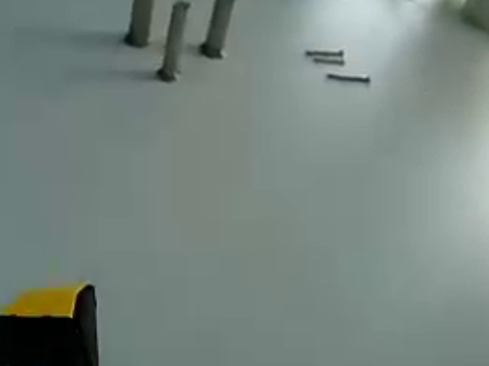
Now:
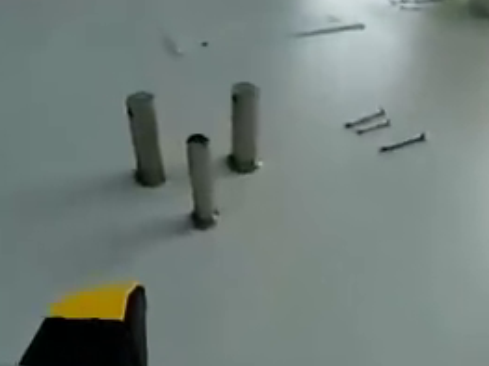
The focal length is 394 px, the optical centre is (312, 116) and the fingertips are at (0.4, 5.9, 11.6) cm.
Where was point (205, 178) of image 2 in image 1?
[179, 36]
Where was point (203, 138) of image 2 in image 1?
[185, 5]
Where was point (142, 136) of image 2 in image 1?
[140, 3]
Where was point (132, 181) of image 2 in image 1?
[120, 40]
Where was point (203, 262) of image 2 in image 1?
[154, 104]
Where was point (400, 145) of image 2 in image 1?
[345, 78]
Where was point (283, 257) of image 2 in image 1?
[219, 116]
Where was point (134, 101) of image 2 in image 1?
out of view
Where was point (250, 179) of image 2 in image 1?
[212, 63]
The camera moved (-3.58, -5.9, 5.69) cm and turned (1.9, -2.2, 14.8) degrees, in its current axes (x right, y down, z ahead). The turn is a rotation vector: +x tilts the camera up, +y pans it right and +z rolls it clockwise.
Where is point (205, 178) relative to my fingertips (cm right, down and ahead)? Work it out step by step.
Same point in image 1: (179, 36)
Lens distortion: small
With the camera's turn undone = (179, 36) rotated by (-1.9, 2.2, -14.8) degrees = (182, 84)
Shift in y = 84 − 178 = -94 px
Pixels from centre = 84 − 116 = -32 px
Depth = (focal length × move down − pixels from centre × move ahead) ÷ shift = (394 × (-5.9) − (-32) × 5.69) ÷ (-94) = (-2324.6 − (-182.08)) ÷ (-94) = -2142.52 ÷ (-94) = 22.8 cm
Right of the camera ≈ -6.4 cm
Down from the camera ≈ 3.7 cm
From the fingertips = (right, down, depth) − fingertips = (-6.4, 3.7, 22.8) − (0.4, 5.9, 11.6) = (-6.8, -2.2, 11.2) cm
If I closed now, would that point be between the fingertips? no
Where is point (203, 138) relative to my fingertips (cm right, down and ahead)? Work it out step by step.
Same point in image 1: (185, 5)
Lens distortion: too large to triangulate
Depth ≈ 21.2 cm
Right of the camera = (x − centre x) × depth ÷ focal length = (203 − 312) × 21.2 ÷ 394 = -5.9 cm
Down from the camera = (y − centre y) × depth ÷ focal length = (138 − 116) × 21.2 ÷ 394 = 1.2 cm
From the fingertips = (right, down, depth) − fingertips = (-5.9, 1.2, 21.2) − (0.4, 5.9, 11.6) = (-6.3, -4.7, 9.6) cm
If I closed now, would that point be between the fingertips? no
